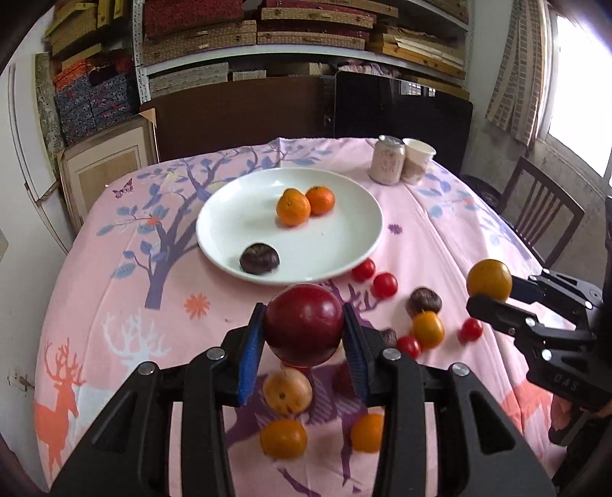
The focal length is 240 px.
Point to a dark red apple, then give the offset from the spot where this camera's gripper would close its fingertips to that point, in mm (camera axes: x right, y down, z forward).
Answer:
[304, 323], offset (1, -5, -36)

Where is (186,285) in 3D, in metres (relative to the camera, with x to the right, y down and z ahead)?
(-0.142, 0.041, 0.260)

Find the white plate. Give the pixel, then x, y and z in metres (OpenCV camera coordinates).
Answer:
[230,214], at (-0.110, -0.056, 0.341)

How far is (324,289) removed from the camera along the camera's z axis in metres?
0.111

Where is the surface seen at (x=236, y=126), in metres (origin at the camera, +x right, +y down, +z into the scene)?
(-0.309, -0.588, 0.965)

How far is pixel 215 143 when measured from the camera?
986mm

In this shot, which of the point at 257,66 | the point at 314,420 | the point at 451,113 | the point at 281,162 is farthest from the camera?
the point at 451,113

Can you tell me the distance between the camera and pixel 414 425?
0.144 ft

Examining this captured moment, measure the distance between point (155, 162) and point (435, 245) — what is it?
111.2 cm

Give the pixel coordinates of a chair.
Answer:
[543,214]

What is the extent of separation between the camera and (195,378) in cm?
6.3

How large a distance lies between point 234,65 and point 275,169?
3.041ft

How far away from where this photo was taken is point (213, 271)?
10.94 inches

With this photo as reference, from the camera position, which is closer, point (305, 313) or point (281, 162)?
point (305, 313)

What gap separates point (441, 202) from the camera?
0.403m

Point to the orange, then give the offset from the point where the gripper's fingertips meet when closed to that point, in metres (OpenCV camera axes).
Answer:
(490,279), offset (0.125, -0.016, -0.012)

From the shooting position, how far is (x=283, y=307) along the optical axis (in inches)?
3.90

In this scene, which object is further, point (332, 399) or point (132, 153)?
point (132, 153)

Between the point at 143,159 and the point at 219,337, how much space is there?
1.050 metres

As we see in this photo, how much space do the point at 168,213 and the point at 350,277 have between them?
31.8cm

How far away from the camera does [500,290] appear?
11.4cm
